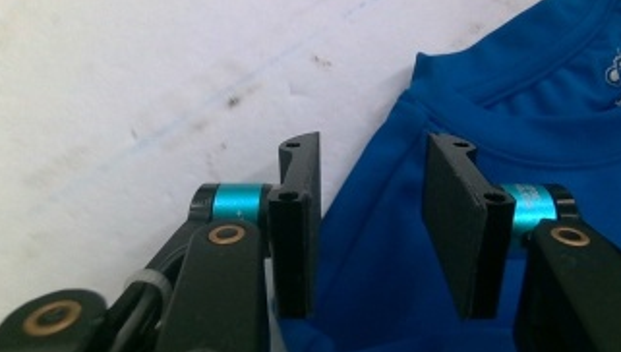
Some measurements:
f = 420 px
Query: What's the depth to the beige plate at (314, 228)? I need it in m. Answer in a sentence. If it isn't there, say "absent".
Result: absent
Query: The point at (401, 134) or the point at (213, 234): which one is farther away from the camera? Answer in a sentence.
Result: Ranking the point at (401, 134) and the point at (213, 234) by depth, the farther comes out as the point at (401, 134).
